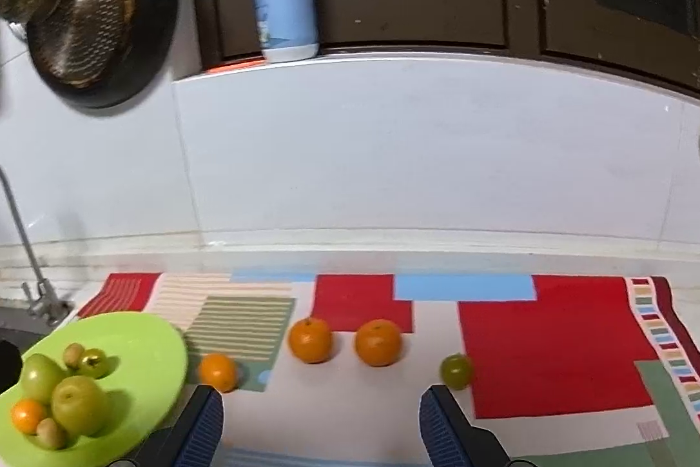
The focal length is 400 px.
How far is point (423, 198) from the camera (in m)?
0.41
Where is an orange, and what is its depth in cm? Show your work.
Pixel: (378, 340)
Endpoints: (354, 343), (401, 343)
Span in the image = 401 − 354 = 47 px
Actual span ≈ 4.0 cm
Distance from the camera = focal length × actual span ÷ span in the image = 400 × 4.0 ÷ 47 = 34.0 cm
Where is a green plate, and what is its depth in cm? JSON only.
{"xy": [145, 348], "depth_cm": 36.6}
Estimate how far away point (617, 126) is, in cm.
31.9
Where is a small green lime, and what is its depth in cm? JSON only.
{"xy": [456, 369], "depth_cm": 29.9}
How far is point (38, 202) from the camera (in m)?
0.49
